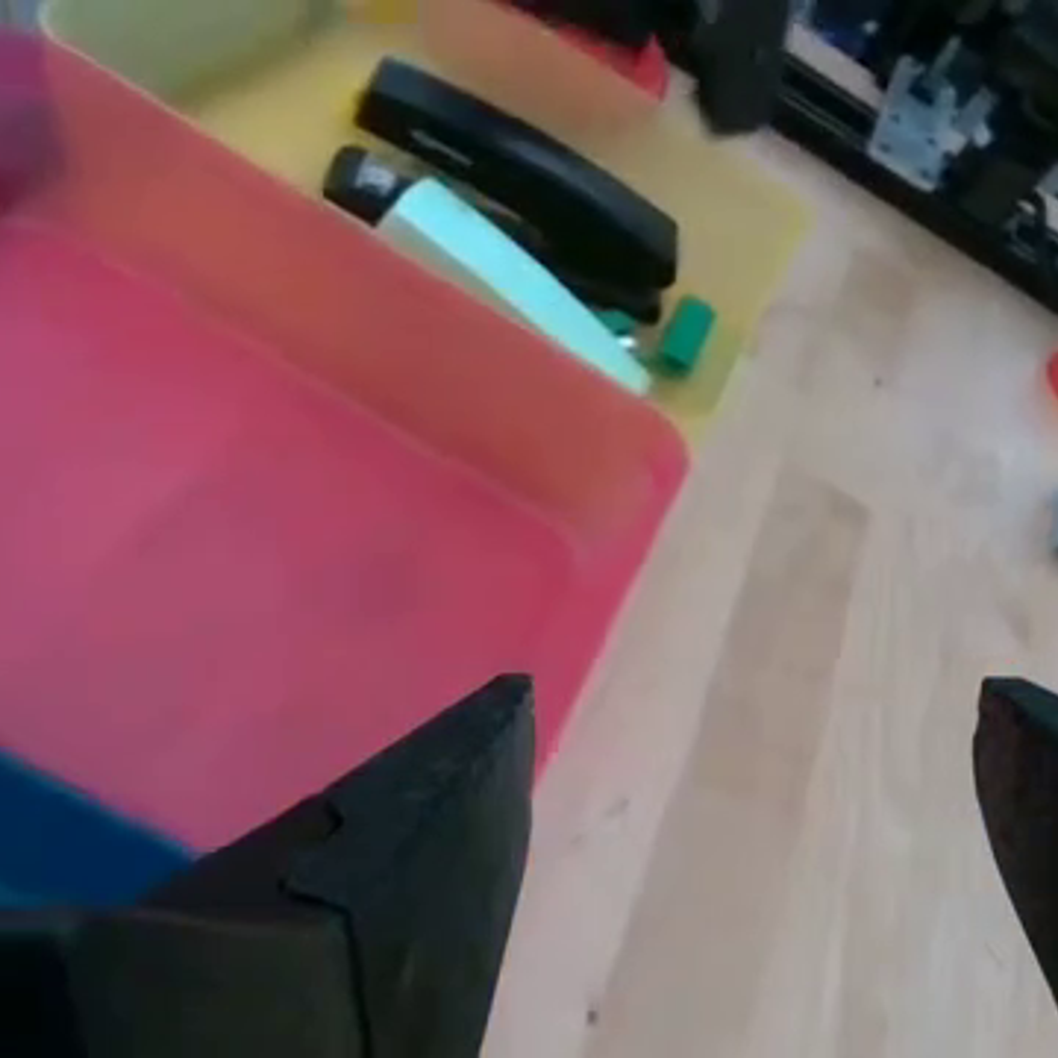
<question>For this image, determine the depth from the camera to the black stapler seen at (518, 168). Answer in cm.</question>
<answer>38.7</answer>
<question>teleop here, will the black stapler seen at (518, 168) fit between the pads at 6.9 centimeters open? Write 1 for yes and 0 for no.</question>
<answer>1</answer>
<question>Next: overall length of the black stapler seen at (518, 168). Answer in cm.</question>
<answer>14.7</answer>
